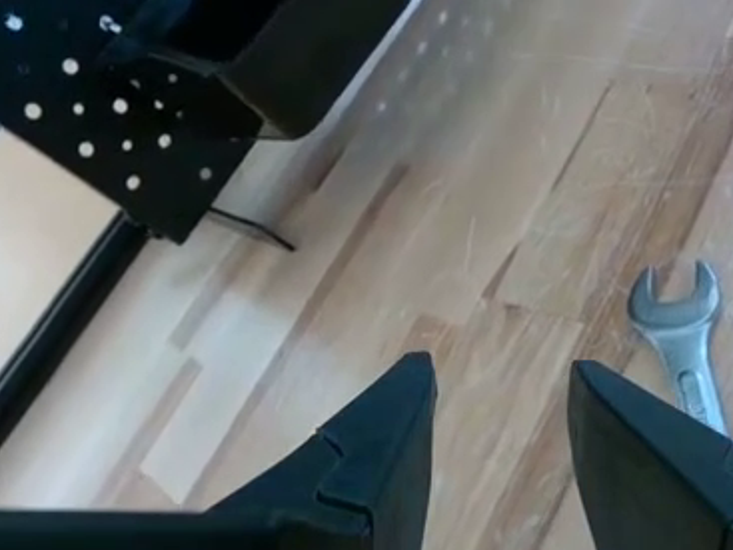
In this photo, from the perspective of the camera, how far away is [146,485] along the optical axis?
0.960ft

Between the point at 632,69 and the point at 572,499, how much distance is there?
165 millimetres

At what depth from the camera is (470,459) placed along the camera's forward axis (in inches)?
7.73

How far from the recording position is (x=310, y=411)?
0.829ft

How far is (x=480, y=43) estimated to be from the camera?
1.043 feet

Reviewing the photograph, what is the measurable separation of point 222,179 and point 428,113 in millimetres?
115

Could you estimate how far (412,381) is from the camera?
0.300 ft

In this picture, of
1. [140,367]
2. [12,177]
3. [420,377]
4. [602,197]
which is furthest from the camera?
[12,177]

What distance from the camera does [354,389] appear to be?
244 mm

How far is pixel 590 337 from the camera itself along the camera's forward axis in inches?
7.54

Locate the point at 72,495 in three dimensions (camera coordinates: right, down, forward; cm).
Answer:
(-13.9, 10.5, 32.5)

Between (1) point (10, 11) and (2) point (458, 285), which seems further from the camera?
(1) point (10, 11)

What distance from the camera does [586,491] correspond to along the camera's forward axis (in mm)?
90

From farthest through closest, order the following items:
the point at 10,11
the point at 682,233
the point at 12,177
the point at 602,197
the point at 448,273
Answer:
the point at 12,177
the point at 10,11
the point at 448,273
the point at 602,197
the point at 682,233

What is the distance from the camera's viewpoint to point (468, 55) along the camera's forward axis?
0.319m

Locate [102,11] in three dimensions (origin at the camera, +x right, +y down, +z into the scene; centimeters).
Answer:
(-11.9, -12.1, 31.1)

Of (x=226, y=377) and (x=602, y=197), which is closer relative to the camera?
(x=602, y=197)

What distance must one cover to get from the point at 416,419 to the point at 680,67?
204 millimetres

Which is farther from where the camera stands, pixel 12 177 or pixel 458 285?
pixel 12 177

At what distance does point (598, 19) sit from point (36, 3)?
24.4 cm

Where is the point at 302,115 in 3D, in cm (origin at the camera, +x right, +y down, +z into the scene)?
(-2.3, -6.1, 25.3)

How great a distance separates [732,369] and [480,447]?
0.076 meters

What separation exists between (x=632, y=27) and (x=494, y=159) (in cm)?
7.8
